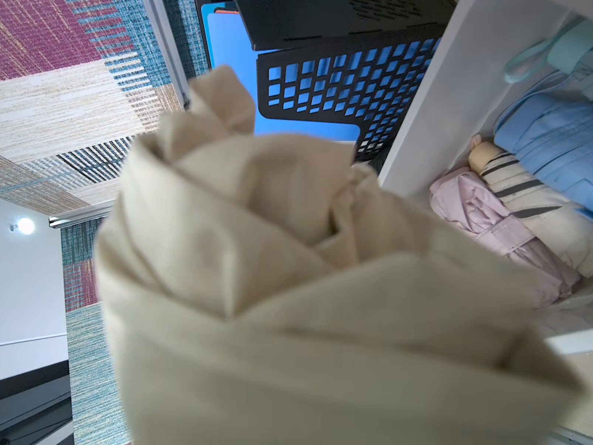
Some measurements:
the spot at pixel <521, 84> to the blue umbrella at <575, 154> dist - 85 mm
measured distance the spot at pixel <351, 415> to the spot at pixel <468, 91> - 299 mm
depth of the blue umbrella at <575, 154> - 232 mm
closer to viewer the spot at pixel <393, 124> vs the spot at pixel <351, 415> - the spot at pixel <351, 415>
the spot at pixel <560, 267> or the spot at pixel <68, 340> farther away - the spot at pixel <68, 340>
